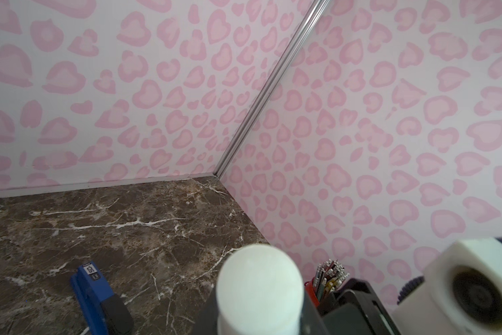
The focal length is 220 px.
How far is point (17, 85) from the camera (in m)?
0.374
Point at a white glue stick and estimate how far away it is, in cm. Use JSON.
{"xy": [259, 282], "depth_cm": 6.1}
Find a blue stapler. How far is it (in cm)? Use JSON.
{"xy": [104, 308], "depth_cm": 34.3}
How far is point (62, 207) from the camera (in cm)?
47.4
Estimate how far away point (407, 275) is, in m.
0.630
